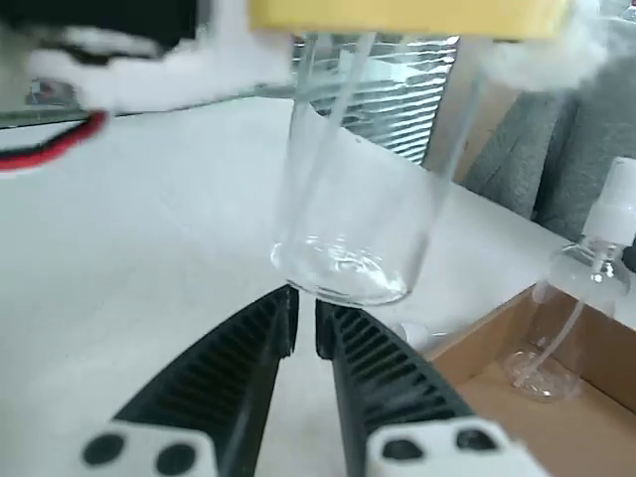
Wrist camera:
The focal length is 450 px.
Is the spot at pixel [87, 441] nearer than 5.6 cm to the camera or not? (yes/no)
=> no
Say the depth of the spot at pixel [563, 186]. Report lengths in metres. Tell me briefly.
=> The camera sees the spot at pixel [563, 186] at a depth of 0.490 m.
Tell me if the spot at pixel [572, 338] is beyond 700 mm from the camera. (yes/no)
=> no
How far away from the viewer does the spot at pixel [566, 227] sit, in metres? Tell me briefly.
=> The spot at pixel [566, 227] lies at roughly 0.499 m from the camera.
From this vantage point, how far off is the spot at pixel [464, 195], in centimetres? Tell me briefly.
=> Seen from the camera, the spot at pixel [464, 195] lies at a depth of 56.7 cm.
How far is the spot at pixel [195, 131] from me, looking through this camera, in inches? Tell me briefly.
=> From where the picture was taken, the spot at pixel [195, 131] is about 23.7 in away.
